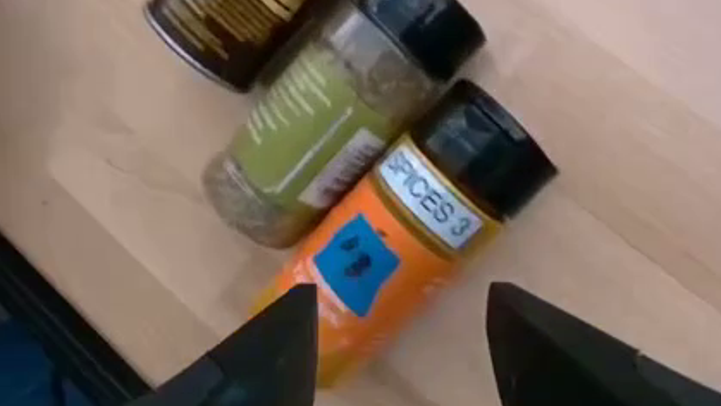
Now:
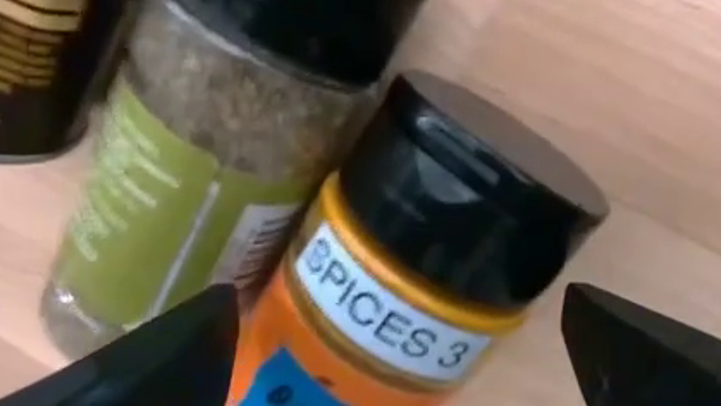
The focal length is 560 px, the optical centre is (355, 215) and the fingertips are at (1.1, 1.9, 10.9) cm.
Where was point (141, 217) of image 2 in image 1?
[301, 119]
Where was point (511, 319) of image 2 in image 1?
[496, 223]
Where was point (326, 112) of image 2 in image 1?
[417, 89]
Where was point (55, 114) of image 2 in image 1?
[251, 67]
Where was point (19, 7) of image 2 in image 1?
[272, 0]
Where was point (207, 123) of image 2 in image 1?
[357, 75]
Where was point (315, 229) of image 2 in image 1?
[396, 149]
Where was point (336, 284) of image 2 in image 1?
[404, 173]
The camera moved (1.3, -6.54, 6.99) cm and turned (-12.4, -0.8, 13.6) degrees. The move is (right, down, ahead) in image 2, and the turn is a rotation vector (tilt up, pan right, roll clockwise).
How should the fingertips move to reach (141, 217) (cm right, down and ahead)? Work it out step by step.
Same point in image 1: (301, 119)
Lens distortion: small
Without the rotation = (301, 119) rotated by (12.4, 0.8, -13.6) degrees = (269, 5)
Parallax in y = 5 - 217 = -212 px
Pixels from centre = 5 - 215 = -210 px
Depth = (focal length * move down - pixels from centre * move ahead) / parallax = (560 * (-6.54) - (-210) * 6.99) / (-212) = (-3662.4 - (-1467.9)) / (-212) = -2194.5 / (-212) = 10.4 cm
Right of the camera = (x - centre x) * depth / focal length = (141 - 355) * 10.4 / 560 = -4.0 cm
Down from the camera = (y - centre y) * depth / focal length = (217 - 215) * 10.4 / 560 = 0.0 cm
Offset = (right, down, depth) - fingertips = (-4.0, 0.0, 10.4) - (1.1, 1.9, 10.9) = (-5.1, -1.9, -0.5) cm
Would closing now pinch that exact spot? no
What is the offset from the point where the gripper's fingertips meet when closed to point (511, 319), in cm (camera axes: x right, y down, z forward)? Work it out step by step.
Same point in image 1: (496, 223)
Lens distortion: small
Without the rotation = (496, 223) rotated by (12.4, 0.8, -13.6) degrees = (491, 65)
Parallax in y = 65 - 319 = -254 px
Pixels from centre = 65 - 215 = -150 px
Depth = (focal length * move down - pixels from centre * move ahead) / parallax = (560 * (-6.54) - (-150) * 6.99) / (-254) = (-3662.4 - (-1048.5)) / (-254) = -2613.9 / (-254) = 10.3 cm
Right of the camera = (x - centre x) * depth / focal length = (511 - 355) * 10.3 / 560 = 2.9 cm
Down from the camera = (y - centre y) * depth / focal length = (319 - 215) * 10.3 / 560 = 1.9 cm
Offset = (right, down, depth) - fingertips = (2.9, 1.9, 10.3) - (1.1, 1.9, 10.9) = (1.8, 0.0, -0.6) cm
Would closing now pinch that exact spot? yes
